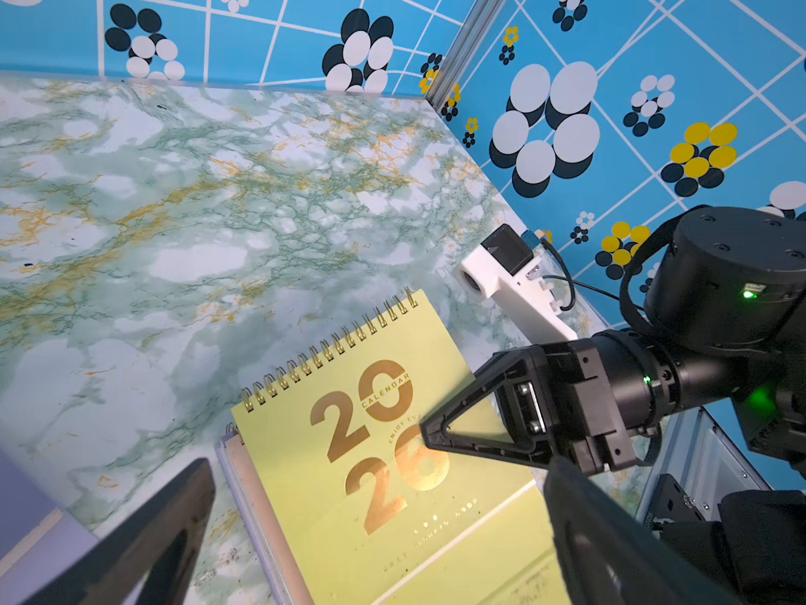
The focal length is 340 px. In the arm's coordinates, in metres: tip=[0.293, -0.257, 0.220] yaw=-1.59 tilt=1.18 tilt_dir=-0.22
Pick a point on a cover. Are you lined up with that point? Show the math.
Cover: pixel (343, 471)
Spot straight below the gripper: (250, 530)
Error right in the image ≈ 0.039 m
Error up in the image ≈ 0.026 m
Image right, in the arm's axes = (cos(yaw), sin(yaw)) = (cos(-1.59), sin(-1.59)) = (-0.019, -1.000)
Image up, in the arm's axes = (-sin(yaw), cos(yaw)) = (1.000, -0.019)
Move = error right * image right + error up * image up = 0.039 * (-0.019, -1.000) + 0.026 * (1.000, -0.019) = (0.025, -0.039) m
Target = tip + move = (0.293, -0.257) + (0.025, -0.039) = (0.318, -0.296) m
Distance to move = sqrt(0.025^2 + (-0.039)^2) = 0.046 m
Lined up (within 0.02 m)? 0.046 >= 0.02, so no
